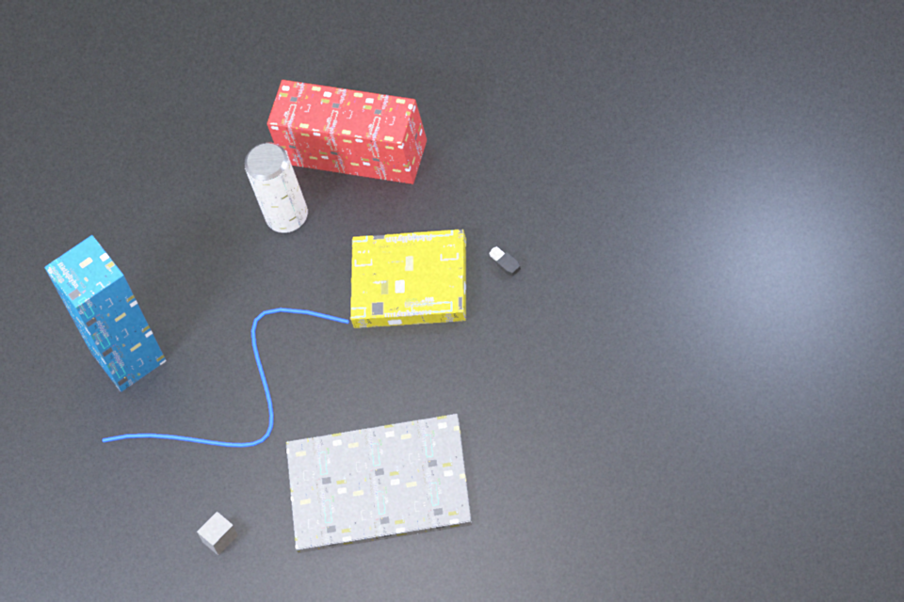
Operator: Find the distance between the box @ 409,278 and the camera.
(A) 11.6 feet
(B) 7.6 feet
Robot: A
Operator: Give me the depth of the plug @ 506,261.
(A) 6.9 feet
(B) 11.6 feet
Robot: B
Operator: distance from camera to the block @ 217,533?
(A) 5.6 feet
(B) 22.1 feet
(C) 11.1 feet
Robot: C
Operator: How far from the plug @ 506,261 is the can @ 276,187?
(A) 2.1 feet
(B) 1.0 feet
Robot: B
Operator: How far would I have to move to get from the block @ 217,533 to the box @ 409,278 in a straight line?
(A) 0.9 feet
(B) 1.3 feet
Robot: B
